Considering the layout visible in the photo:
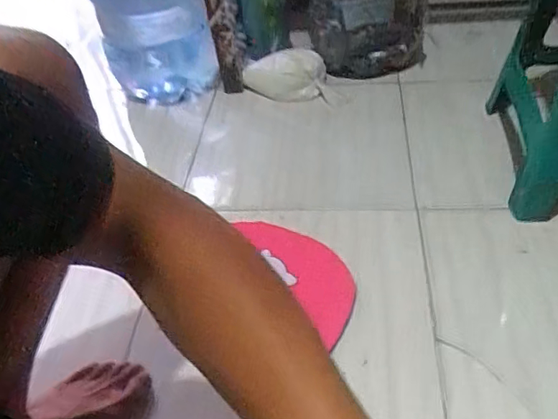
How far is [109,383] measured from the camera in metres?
0.606

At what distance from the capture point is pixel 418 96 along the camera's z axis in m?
1.114

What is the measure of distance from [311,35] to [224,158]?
323 millimetres

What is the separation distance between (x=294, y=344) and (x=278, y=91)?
2.875 ft

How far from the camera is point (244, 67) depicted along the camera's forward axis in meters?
1.081

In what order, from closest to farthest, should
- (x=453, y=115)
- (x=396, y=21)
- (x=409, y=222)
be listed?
1. (x=409, y=222)
2. (x=396, y=21)
3. (x=453, y=115)

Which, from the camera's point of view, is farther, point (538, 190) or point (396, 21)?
point (396, 21)

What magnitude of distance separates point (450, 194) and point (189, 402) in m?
0.808

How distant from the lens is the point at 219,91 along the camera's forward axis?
1077 mm

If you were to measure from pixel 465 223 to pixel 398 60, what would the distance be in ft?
1.529

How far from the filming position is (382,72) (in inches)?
44.66

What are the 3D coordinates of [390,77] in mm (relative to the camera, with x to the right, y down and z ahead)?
(238, -280, 1088)

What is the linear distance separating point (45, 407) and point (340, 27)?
0.852 meters

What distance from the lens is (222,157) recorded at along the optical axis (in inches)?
43.82

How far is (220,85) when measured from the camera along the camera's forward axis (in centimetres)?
111.7

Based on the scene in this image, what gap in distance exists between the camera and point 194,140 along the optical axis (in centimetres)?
109.6

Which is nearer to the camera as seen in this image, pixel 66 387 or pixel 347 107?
pixel 66 387

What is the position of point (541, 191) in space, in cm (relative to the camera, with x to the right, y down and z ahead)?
(41.3, -2.8, 78.2)

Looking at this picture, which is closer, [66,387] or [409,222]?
[66,387]

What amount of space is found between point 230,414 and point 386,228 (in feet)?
1.200

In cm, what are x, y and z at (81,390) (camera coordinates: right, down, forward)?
(-22.9, 21.1, 58.6)

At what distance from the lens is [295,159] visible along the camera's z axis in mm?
1033

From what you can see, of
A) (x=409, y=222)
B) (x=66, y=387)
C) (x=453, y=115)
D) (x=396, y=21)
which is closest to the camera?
(x=66, y=387)
